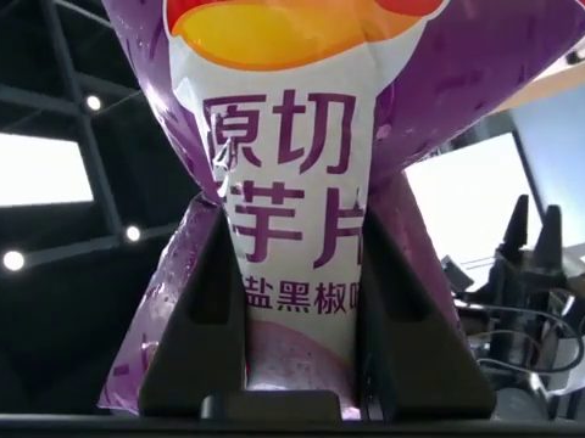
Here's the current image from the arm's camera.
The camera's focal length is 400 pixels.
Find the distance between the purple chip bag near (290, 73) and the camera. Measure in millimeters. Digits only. 75
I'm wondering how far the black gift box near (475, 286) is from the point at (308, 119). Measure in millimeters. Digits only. Black gift box not found
